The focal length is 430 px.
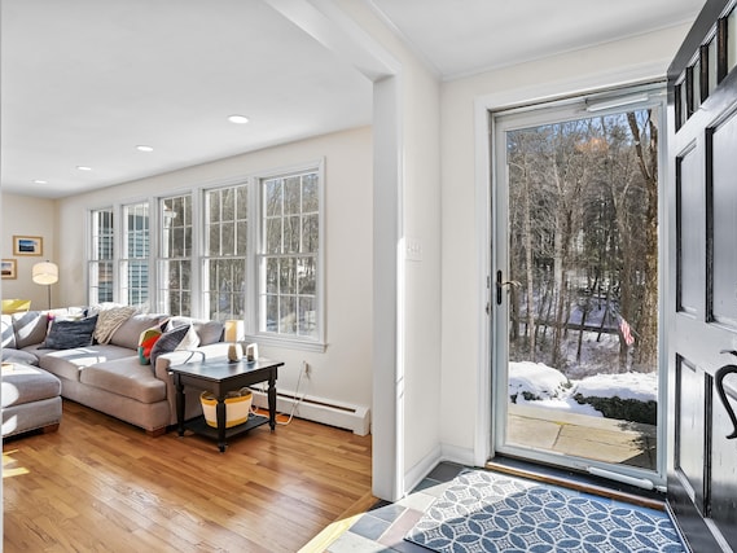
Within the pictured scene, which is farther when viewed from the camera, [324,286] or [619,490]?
[324,286]

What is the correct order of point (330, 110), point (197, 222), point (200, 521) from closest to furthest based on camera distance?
point (200, 521) < point (330, 110) < point (197, 222)

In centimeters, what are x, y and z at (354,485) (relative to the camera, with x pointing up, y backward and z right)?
(-119, -246, -8)

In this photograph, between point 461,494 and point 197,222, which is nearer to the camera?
point 461,494

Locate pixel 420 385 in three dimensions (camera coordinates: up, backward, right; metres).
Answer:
(-0.63, -2.49, 0.30)

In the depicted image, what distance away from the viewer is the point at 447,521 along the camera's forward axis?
205 cm

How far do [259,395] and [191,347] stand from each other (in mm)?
746

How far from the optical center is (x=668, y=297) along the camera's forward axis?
6.42ft

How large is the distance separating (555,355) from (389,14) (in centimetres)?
208

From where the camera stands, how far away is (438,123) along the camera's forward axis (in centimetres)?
269

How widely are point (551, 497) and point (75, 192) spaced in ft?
21.9

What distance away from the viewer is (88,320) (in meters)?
4.83

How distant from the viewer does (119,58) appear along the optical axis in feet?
7.68

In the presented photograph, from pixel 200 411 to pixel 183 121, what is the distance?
2.30 metres

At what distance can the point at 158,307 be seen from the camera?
198 inches

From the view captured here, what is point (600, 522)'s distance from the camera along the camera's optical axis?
2023 mm

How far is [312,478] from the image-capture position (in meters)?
2.55

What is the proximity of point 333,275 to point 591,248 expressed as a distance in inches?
77.5

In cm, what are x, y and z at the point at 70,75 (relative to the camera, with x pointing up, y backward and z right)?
(118, -254, -175)

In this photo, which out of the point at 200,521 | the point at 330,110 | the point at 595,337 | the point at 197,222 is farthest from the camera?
the point at 197,222

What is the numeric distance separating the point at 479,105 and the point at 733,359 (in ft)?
6.01

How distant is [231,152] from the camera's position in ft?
13.5

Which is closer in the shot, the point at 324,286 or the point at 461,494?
the point at 461,494
